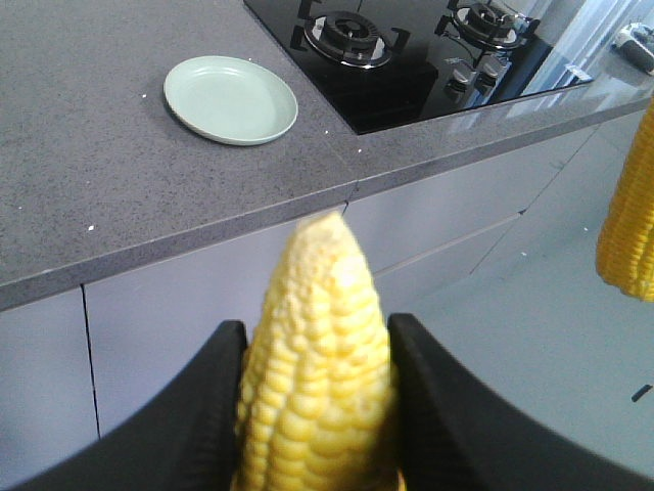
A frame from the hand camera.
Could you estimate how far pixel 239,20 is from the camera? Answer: About 94 centimeters
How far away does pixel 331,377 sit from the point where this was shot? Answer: About 10 centimeters
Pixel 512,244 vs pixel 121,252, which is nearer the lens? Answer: Pixel 121,252
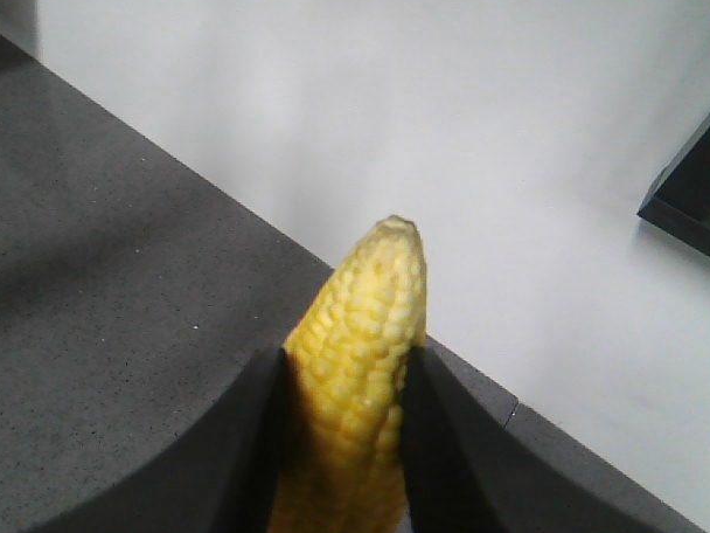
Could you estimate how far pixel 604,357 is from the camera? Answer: About 58 centimeters
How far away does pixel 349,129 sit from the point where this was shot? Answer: About 61 centimeters
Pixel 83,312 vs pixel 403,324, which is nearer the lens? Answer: Pixel 403,324
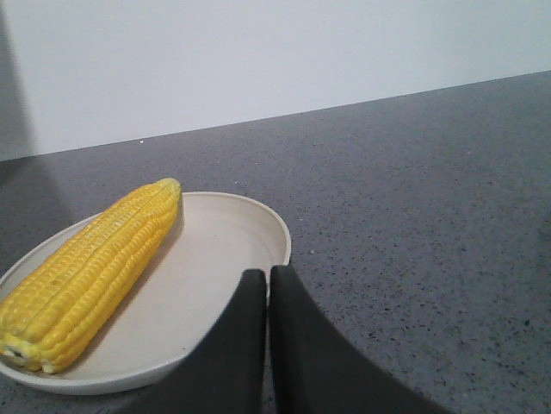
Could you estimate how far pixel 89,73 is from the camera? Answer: About 60 centimeters
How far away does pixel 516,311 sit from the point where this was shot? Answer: About 22 centimeters
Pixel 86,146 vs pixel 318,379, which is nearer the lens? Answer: Pixel 318,379
